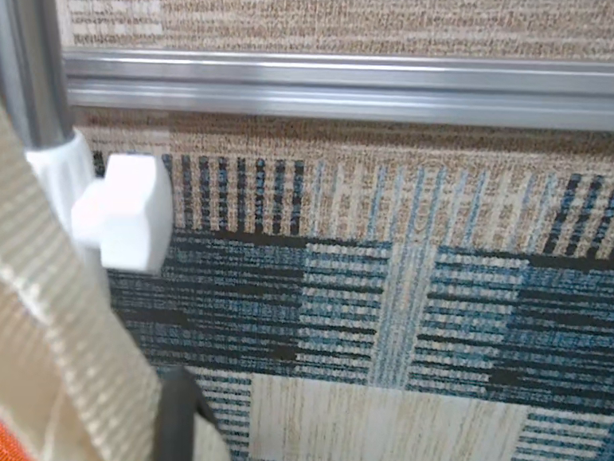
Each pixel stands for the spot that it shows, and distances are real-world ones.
Tell me the distance between pixel <252, 21> and pixel <275, 397>. Tell me briefly.
Around 31.8 cm, point to point.
From the camera, how far is pixel <252, 21>? Tell me briefly.
The camera is 38.1 cm from pixel <252, 21>.
What distance is pixel <580, 182> from the camera at? Tell me briefly.
Close to 42.7 cm.
